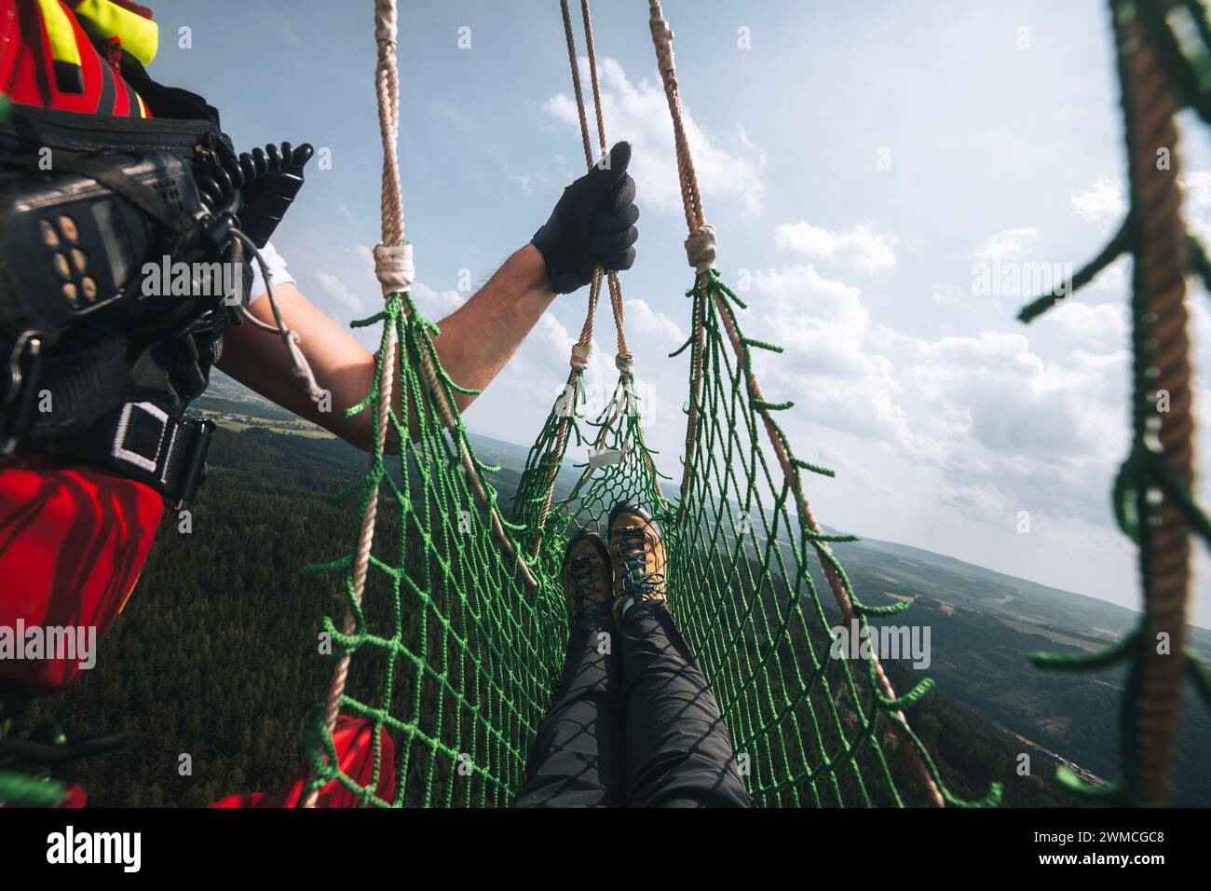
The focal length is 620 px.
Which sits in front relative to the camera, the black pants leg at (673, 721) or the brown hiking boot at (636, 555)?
The black pants leg.

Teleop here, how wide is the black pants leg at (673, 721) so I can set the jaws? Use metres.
0.148 metres.

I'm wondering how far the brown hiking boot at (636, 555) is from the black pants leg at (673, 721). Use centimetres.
60.1 centimetres.

